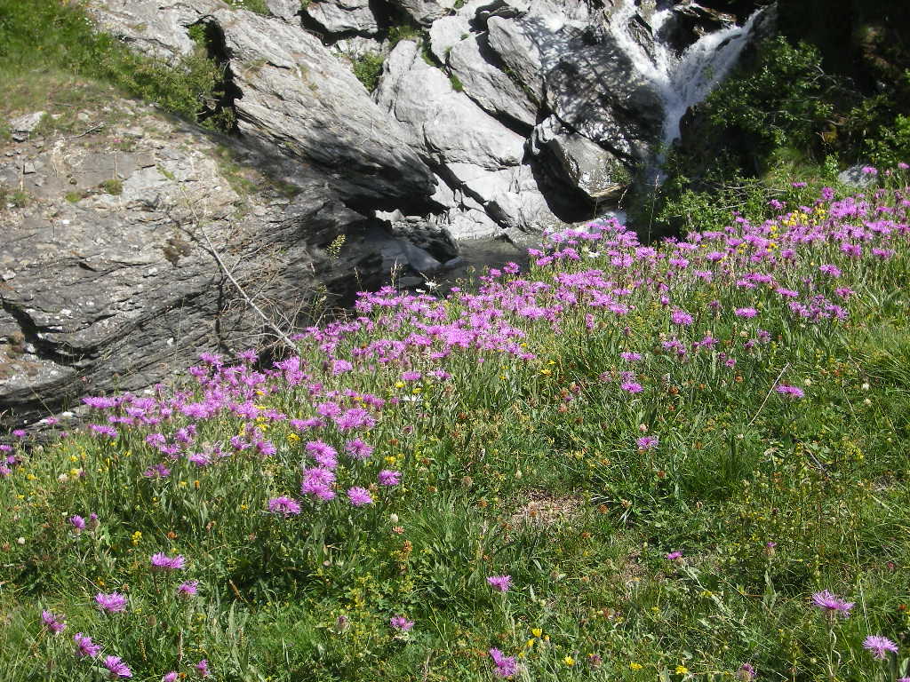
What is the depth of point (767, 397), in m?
3.371
